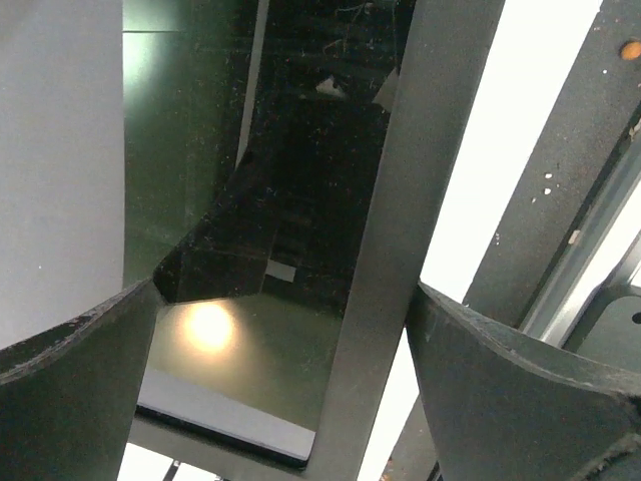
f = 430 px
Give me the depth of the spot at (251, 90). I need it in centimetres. Approximately 12.4 centimetres.
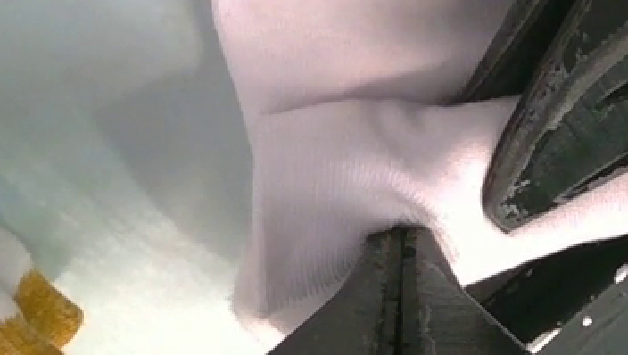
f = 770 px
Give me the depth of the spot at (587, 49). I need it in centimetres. Approximately 11.5 centimetres.
